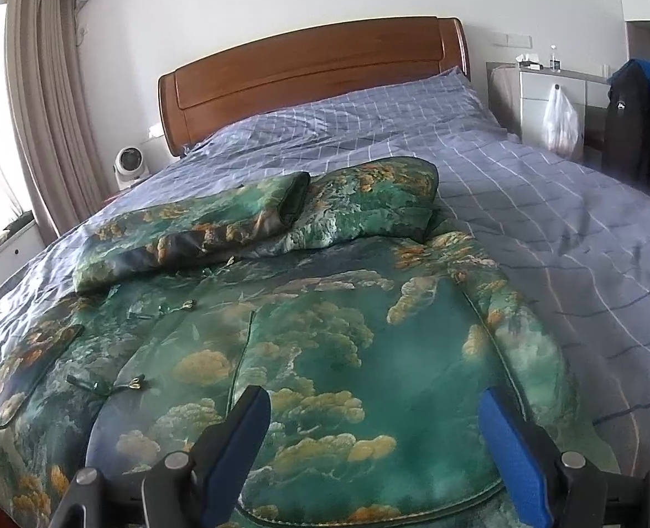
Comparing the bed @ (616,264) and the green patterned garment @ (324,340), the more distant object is the bed.
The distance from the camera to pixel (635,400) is 11.7 cm.
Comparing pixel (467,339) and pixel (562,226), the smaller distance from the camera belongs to pixel (467,339).
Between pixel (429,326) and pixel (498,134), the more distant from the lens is pixel (498,134).
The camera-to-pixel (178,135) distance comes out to 185.8 cm.
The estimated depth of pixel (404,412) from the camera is 13.1 cm.
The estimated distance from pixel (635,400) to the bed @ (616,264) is 17.7 cm.
